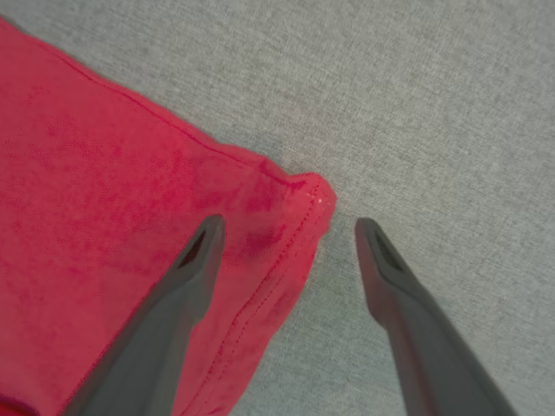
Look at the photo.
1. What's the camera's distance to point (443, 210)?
roughly 14.3cm
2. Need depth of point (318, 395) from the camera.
roughly 15.0cm
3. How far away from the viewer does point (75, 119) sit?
roughly 12.6cm
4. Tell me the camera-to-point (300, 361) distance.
roughly 14.7cm
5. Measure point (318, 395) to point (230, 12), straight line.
roughly 17.0cm
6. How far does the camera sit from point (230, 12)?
roughly 12.8cm
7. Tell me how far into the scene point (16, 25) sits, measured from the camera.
roughly 12.3cm
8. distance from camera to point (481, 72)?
roughly 13.9cm
